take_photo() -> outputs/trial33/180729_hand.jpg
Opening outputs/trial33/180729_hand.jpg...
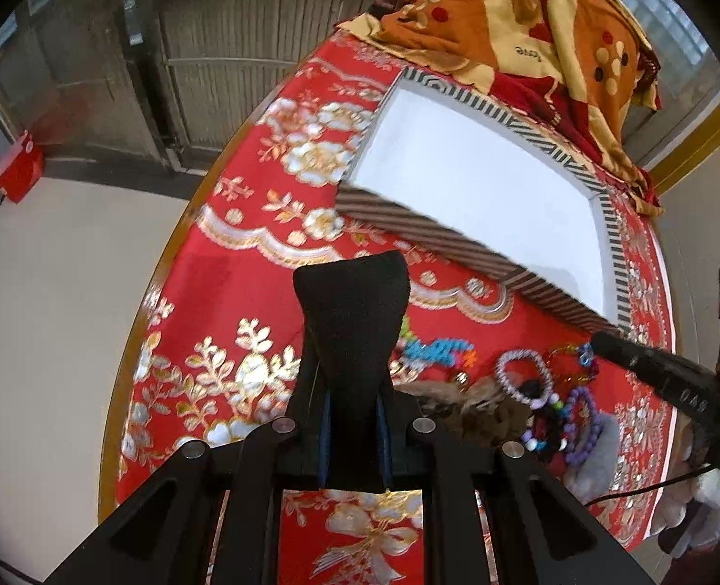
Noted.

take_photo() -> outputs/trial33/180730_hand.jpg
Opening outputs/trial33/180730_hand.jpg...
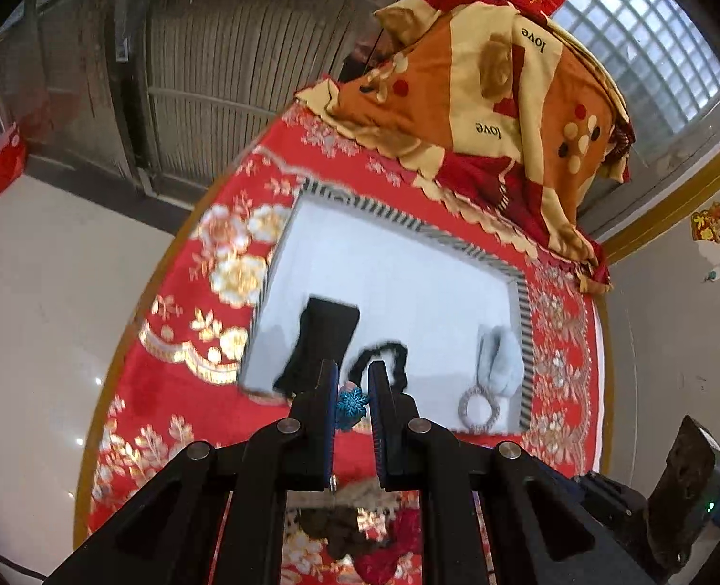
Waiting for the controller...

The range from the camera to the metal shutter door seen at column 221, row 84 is 61.6 centimeters.
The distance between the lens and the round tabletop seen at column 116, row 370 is 18.9 centimeters.
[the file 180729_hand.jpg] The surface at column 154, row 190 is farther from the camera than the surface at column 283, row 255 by 83.2 centimeters.
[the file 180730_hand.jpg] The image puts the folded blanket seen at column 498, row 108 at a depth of 41.7 centimeters.
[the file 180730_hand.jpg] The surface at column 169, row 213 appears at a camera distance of 107.4 centimeters.
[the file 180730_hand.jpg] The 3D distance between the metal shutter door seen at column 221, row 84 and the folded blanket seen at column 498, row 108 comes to 72.2 centimeters.
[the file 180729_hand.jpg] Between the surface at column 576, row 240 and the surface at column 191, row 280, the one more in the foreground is the surface at column 191, row 280.
